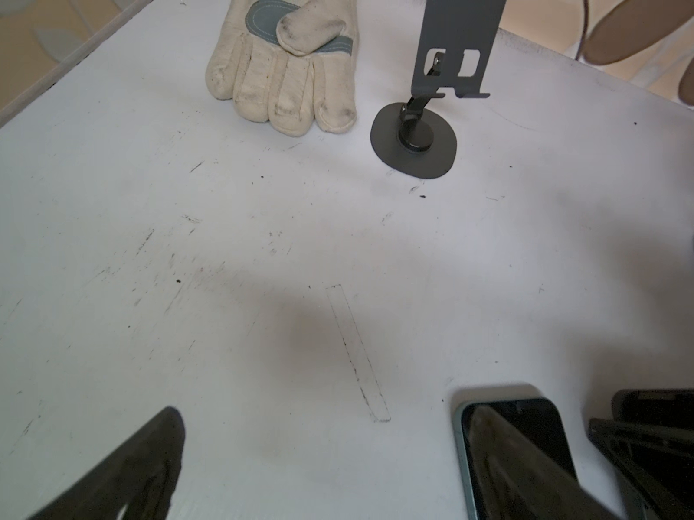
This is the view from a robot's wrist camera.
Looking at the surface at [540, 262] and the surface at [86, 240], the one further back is the surface at [540, 262].
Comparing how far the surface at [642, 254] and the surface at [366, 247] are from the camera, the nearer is the surface at [366, 247].
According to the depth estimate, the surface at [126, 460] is 7 cm from the camera.
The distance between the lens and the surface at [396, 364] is 20 cm.
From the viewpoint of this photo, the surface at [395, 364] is 20 cm away.
